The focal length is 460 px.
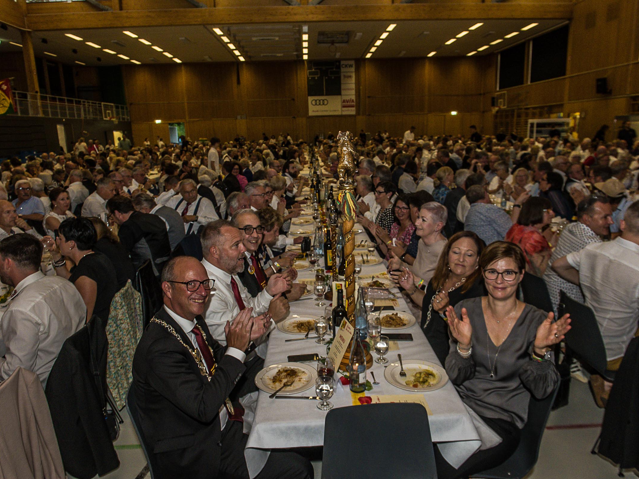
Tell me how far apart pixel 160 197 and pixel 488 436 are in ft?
20.5

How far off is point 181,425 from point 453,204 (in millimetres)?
5402

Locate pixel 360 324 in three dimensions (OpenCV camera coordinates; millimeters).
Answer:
(215, 447, 2428)

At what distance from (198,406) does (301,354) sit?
781 millimetres

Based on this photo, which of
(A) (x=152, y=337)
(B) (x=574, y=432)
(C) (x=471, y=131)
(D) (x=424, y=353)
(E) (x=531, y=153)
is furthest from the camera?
(C) (x=471, y=131)

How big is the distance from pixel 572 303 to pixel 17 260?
3365mm

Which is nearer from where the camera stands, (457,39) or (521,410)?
(521,410)

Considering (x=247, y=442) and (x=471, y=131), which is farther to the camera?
(x=471, y=131)

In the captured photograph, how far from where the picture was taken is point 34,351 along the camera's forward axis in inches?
100

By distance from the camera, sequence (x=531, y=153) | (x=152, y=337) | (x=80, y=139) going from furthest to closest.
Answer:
(x=80, y=139)
(x=531, y=153)
(x=152, y=337)

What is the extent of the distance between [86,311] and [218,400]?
1.59 metres

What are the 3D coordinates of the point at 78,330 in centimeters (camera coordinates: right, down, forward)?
(-130, 49, 251)

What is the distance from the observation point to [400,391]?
2.15 meters

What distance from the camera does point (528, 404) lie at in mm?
2255

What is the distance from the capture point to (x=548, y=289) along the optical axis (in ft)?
9.94

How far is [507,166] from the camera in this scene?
342 inches

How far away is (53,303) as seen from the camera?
8.72 feet

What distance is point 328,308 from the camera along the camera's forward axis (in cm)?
279

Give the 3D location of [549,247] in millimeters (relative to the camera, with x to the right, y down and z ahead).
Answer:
(2072, 74, 4114)

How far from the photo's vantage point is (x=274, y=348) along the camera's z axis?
105 inches

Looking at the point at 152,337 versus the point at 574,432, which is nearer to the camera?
the point at 152,337

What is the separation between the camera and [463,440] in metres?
1.95

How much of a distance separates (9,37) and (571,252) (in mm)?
22439
